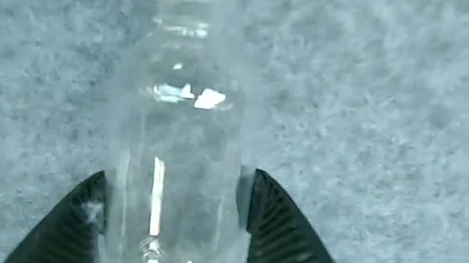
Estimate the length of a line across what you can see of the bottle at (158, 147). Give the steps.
True span ≈ 4.2 cm
Edge pixels: (109, 147), (240, 147)
Span in the image = 240 - 109 = 131 px
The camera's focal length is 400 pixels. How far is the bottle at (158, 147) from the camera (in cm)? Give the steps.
Depth = focal length * true span / span in the image = 400 * 4.2 / 131 = 12.8 cm
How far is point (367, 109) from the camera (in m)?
0.127
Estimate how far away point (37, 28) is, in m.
0.118
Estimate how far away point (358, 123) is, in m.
0.128
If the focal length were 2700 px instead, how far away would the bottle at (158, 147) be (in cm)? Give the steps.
Depth = focal length * true span / span in the image = 2700 * 4.2 / 131 = 86.6 cm
